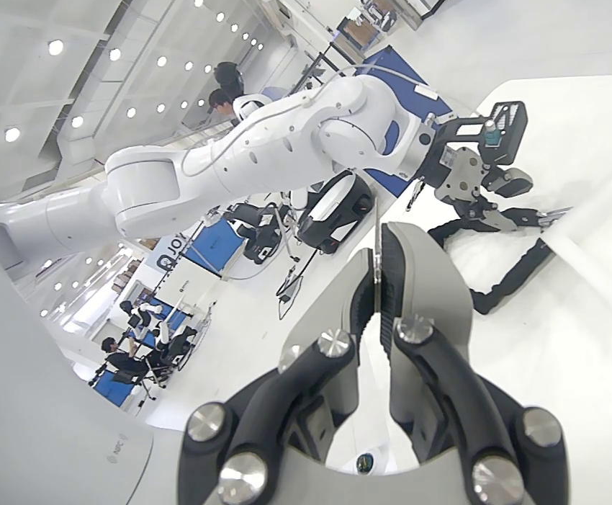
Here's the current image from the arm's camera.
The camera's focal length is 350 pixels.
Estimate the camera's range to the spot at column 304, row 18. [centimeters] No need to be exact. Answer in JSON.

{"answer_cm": 584}

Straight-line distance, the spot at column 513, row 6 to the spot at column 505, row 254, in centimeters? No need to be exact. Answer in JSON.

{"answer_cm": 339}

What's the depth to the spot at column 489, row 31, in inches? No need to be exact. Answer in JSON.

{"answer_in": 108}

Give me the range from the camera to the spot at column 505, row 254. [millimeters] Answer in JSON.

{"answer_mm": 440}

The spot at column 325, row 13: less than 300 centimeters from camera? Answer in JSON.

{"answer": false}

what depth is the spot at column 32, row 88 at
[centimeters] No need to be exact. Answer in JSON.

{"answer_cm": 418}

